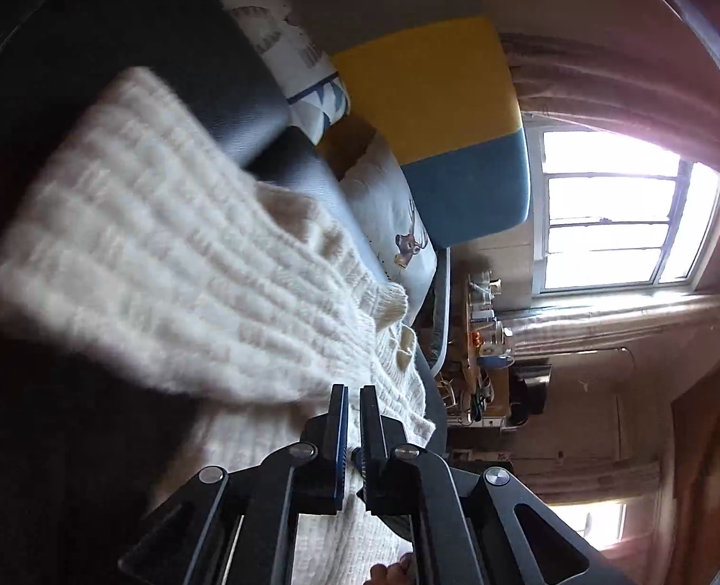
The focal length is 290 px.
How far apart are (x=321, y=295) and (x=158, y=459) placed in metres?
0.143

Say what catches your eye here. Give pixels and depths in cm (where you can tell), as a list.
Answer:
- bright window (615, 220)
- dark leather sofa (240, 91): 19.0 cm
- cluttered shelf (487, 348)

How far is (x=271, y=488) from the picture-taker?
0.057 m

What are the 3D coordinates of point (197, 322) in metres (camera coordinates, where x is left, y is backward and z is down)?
(0.067, -0.108, 0.012)

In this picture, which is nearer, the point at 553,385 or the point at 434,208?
the point at 434,208

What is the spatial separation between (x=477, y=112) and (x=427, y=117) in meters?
0.140

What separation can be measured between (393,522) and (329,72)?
74.3cm

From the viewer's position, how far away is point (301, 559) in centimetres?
15.4

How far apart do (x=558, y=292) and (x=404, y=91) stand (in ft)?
4.996

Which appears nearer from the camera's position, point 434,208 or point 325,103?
point 325,103

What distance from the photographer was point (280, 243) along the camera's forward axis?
6.86 inches

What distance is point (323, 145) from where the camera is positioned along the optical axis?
0.667 metres

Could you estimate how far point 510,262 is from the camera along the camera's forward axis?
54.08 inches

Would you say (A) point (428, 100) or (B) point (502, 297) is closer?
(A) point (428, 100)

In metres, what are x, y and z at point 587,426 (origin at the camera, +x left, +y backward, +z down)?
(-2.369, -2.099, 1.315)

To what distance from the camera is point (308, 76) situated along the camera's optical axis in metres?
0.424

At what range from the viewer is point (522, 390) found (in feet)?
7.431

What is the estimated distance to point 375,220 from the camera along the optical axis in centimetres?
66.6
